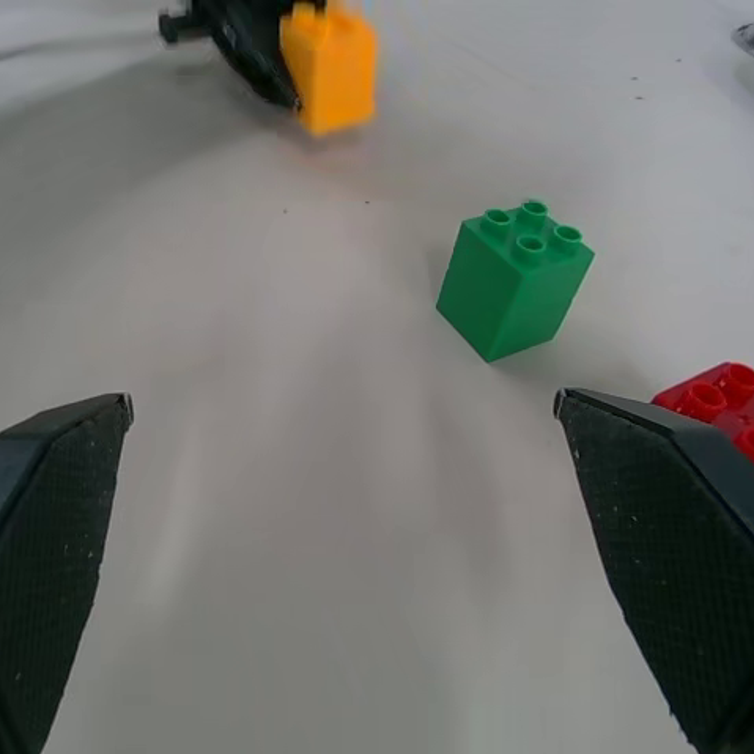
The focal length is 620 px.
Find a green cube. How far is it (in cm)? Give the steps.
Location: (518, 263)
Edges: (475, 347), (544, 206)
Apparent size = sqrt((544 - 475)^2 + (347 - 206)^2) = 157 px
Physical size: about 5.4 cm
Depth = focal length * physical size / apparent size = 620 * 5.4 / 157 = 21.3 cm
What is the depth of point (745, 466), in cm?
7.0
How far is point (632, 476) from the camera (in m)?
0.08
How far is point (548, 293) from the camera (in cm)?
20.8
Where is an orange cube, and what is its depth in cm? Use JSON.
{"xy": [329, 46], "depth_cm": 25.6}
